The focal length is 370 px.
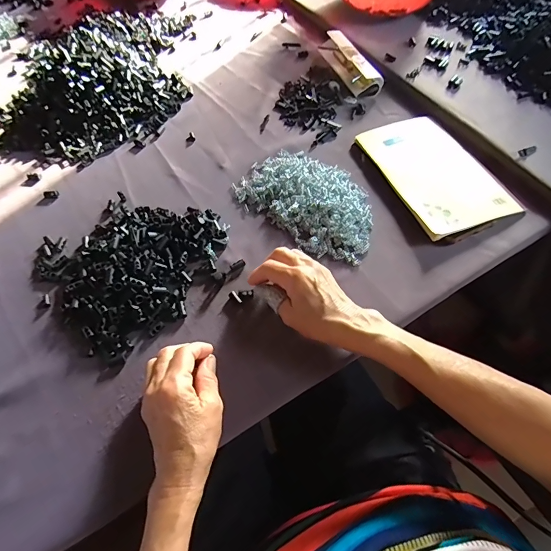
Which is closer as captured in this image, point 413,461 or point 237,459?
point 413,461

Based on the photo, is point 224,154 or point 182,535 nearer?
point 182,535

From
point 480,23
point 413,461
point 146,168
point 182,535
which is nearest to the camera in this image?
point 182,535

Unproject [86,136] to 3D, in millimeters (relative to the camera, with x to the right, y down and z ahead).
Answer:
(-294, -216, 569)

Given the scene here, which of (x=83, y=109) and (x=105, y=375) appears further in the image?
(x=83, y=109)

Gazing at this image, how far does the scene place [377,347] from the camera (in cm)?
33.9

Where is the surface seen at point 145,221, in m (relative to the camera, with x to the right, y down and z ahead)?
(-0.166, -0.068, 0.467)

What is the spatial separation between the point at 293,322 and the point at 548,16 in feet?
2.286

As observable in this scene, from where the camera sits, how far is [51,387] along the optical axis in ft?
1.236

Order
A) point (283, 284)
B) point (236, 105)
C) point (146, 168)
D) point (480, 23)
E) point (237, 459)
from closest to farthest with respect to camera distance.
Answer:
point (283, 284), point (237, 459), point (146, 168), point (236, 105), point (480, 23)

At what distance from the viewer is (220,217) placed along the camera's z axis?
487 millimetres

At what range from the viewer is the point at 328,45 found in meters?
0.651

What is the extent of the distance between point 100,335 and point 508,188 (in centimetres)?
55.1

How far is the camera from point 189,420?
0.305 m

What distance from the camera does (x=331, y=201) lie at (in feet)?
1.540

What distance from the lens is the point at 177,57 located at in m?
0.704

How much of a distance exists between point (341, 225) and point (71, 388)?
13.80 inches

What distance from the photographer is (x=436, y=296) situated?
1.386 ft

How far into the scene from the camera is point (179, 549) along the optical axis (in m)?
0.274

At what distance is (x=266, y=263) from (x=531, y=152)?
16.55 inches

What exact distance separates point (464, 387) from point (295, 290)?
0.558ft

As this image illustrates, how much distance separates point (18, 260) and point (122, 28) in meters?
0.526

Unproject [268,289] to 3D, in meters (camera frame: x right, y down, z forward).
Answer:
(-0.007, 0.015, 0.392)
